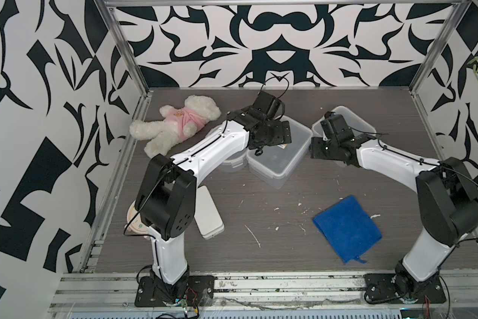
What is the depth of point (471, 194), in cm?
49.4
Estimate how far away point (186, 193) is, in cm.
46.9
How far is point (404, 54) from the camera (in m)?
1.140
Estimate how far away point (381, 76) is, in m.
1.222
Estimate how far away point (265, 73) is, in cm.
121.0
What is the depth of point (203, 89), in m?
1.227
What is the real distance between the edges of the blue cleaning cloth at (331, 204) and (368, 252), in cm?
16.3
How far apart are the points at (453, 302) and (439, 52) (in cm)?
83.6
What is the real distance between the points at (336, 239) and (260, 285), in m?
0.248
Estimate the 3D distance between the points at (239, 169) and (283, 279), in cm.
35.2
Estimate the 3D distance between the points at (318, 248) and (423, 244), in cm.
32.2
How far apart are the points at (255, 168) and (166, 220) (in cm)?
43.0
